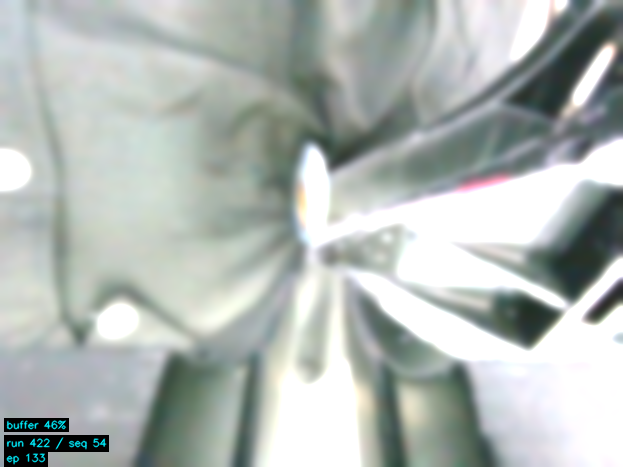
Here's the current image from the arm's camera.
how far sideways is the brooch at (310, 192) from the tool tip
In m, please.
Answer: The side offset from the fingertips to the brooch at (310, 192) works out to 0.004 metres left.
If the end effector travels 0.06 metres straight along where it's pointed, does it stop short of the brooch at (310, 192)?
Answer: No
